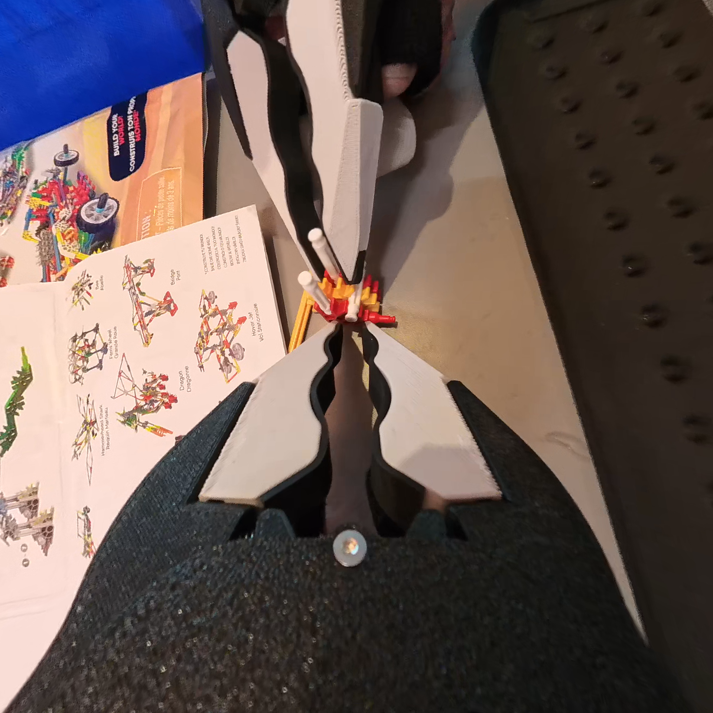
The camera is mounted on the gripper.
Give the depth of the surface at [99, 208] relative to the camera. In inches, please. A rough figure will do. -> It's about 8 in away.
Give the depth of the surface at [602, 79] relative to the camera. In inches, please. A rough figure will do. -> It's about 6 in away.
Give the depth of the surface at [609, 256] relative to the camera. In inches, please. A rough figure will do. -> It's about 5 in away.
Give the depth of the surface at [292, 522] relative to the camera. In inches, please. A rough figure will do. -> It's about 3 in away.
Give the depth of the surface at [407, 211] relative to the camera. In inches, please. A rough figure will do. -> It's about 7 in away.
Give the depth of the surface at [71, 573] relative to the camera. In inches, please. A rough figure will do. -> It's about 6 in away.
